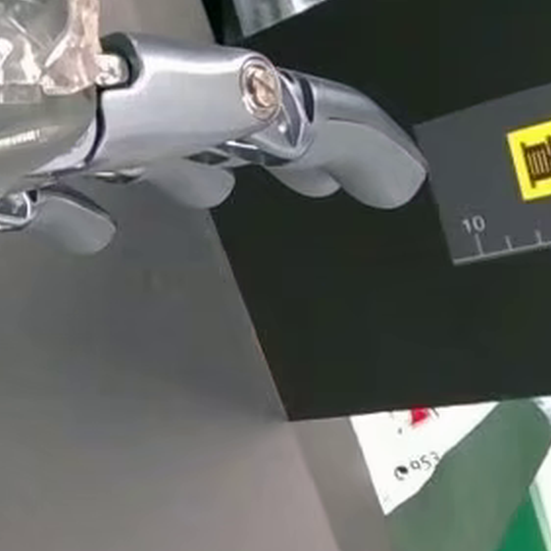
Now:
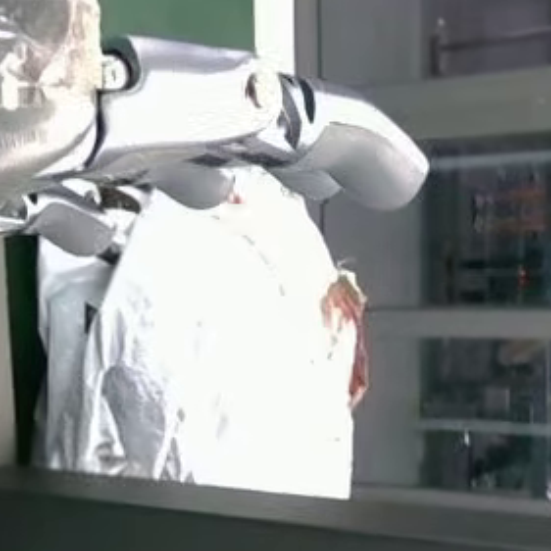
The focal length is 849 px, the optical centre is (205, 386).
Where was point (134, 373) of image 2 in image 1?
out of view
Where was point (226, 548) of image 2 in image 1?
out of view
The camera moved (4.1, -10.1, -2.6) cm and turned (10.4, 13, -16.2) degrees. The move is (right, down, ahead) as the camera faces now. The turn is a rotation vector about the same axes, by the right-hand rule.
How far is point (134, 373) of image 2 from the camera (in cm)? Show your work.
Same point in image 1: out of view, so can't triangulate
Estimated depth ≈ 38.0 cm
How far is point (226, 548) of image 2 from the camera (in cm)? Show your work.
Same point in image 1: out of view, so can't triangulate
Estimated depth ≈ 27.7 cm
